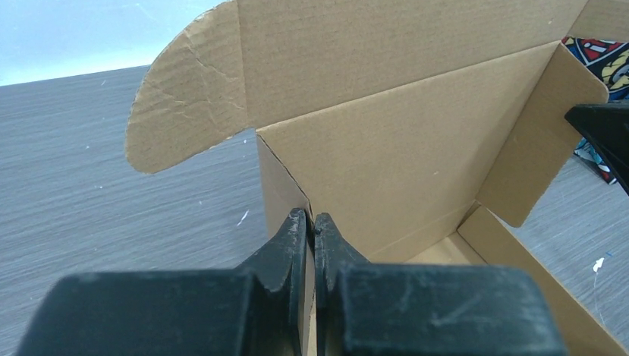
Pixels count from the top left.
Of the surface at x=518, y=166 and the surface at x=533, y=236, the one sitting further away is the surface at x=533, y=236.
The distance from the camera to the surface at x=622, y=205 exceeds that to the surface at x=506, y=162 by 16.5 cm.
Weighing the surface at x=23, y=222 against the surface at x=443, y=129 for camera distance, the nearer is the surface at x=443, y=129.
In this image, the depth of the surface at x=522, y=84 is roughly 25.1 cm.
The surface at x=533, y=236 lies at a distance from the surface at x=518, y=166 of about 17.7 cm.
